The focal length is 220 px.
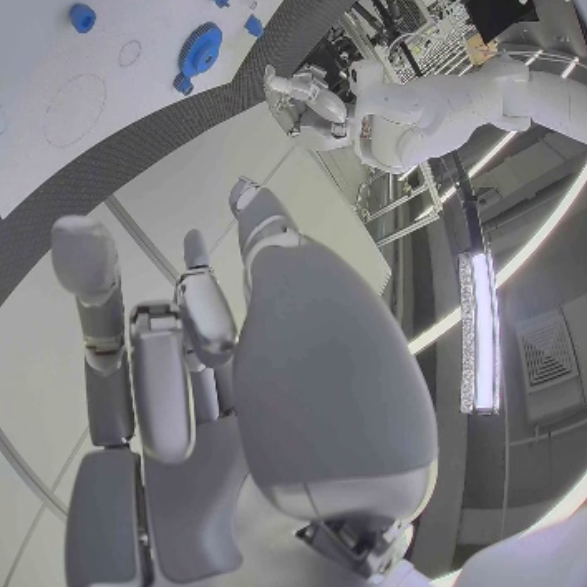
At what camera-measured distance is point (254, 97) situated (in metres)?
0.549

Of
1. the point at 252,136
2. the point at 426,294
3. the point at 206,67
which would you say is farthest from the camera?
the point at 426,294

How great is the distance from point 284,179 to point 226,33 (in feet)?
3.485

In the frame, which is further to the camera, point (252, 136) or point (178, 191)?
point (252, 136)

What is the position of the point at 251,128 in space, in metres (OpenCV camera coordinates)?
(-0.220, -0.752, 1.122)

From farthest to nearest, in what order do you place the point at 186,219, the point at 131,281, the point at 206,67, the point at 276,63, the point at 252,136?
1. the point at 252,136
2. the point at 186,219
3. the point at 131,281
4. the point at 276,63
5. the point at 206,67

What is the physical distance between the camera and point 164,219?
78.7 cm

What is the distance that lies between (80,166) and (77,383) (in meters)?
1.064

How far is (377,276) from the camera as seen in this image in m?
1.469

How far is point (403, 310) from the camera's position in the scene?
2723mm

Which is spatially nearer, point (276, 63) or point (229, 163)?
point (276, 63)

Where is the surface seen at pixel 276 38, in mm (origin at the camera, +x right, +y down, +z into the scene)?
(-18, -408, 336)

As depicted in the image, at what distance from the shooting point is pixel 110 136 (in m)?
0.196

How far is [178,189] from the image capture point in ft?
2.755

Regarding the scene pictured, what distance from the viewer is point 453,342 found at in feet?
7.003

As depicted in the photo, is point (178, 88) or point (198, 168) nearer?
point (178, 88)

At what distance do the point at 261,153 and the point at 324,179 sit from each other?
16.57 inches

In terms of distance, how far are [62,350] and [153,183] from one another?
78.8 centimetres

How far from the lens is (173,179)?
0.826 metres

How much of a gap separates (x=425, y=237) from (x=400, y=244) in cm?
41.7

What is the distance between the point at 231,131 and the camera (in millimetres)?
1040

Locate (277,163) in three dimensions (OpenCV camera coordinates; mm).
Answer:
(-80, -615, 1236)

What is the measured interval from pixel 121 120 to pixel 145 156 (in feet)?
0.493
